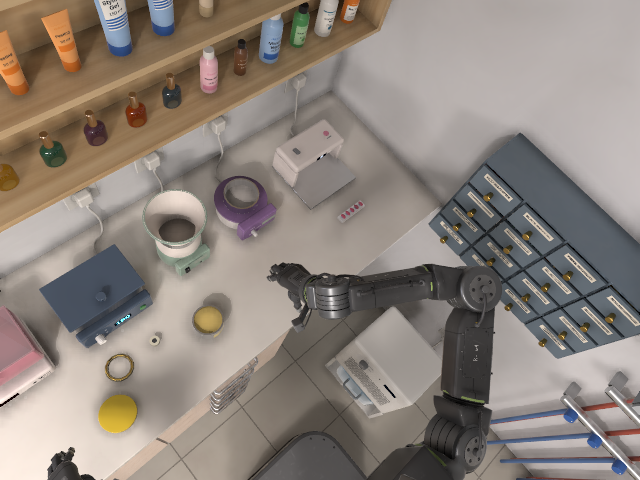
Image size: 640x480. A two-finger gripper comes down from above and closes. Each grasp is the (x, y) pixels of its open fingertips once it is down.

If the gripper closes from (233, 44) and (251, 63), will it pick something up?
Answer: Yes

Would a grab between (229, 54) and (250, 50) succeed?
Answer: Yes

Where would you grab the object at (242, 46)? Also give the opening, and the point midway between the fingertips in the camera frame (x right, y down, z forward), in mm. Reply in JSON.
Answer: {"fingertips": [[229, 52], [252, 55]], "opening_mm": 49, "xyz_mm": [-173, -407, 1053]}

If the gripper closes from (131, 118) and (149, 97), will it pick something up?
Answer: Yes

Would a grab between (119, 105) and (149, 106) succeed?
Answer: Yes

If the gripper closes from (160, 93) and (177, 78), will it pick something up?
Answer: Yes

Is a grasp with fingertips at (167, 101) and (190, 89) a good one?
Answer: No

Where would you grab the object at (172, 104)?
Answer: [[160, 93], [182, 82]]

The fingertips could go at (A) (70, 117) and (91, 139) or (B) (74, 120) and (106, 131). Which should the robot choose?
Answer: B

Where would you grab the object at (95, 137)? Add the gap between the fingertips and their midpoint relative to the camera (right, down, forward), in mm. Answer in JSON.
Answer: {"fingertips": [[76, 124], [108, 124]], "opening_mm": 56, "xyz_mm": [-430, -218, 909]}

